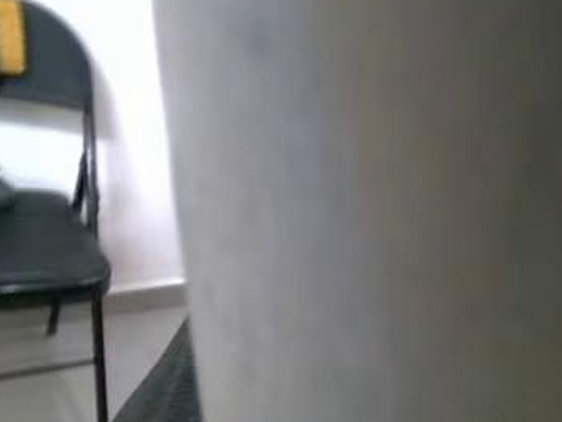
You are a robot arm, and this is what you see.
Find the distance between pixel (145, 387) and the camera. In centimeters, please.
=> The depth is 7.6cm.
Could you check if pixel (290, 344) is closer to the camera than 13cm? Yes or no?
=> yes
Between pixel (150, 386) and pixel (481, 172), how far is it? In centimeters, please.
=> Approximately 4.9cm.
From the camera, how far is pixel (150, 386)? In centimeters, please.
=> Maybe 7.5cm.
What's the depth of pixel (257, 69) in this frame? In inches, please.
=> Estimated at 1.9in.
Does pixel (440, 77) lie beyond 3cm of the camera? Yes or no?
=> yes
